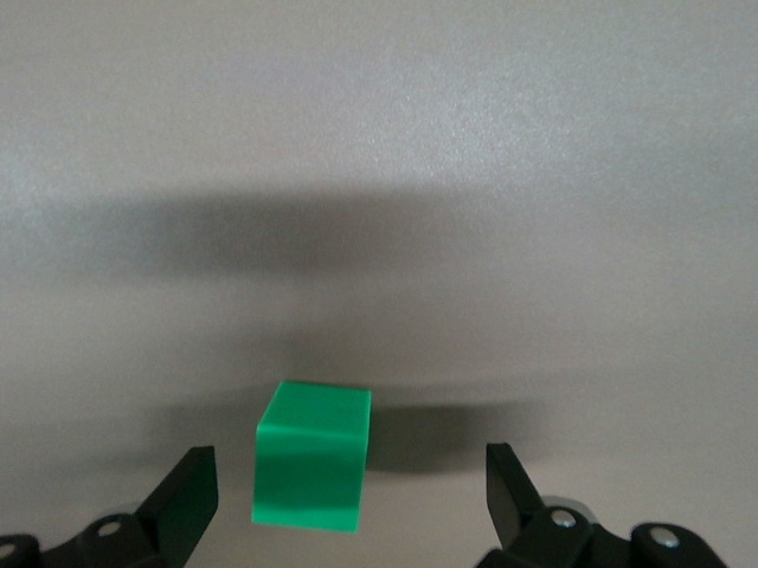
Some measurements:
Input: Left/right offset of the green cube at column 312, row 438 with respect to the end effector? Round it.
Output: It's 1 centimetre to the left.
